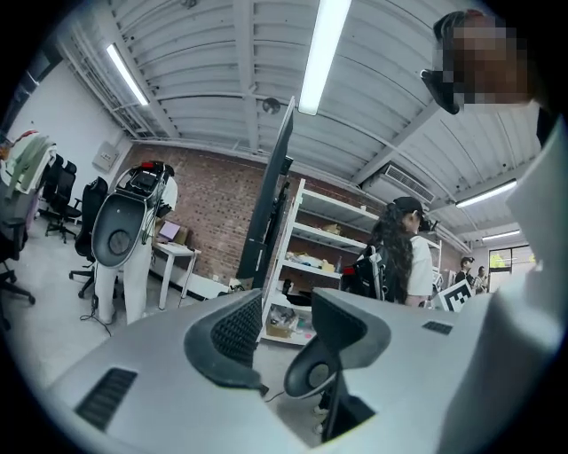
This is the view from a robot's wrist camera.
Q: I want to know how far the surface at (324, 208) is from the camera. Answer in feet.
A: Approximately 6.1 feet.
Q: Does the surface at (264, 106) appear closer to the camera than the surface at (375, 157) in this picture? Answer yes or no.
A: Yes.
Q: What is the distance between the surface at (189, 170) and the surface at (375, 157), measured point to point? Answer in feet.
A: Approximately 10.7 feet.
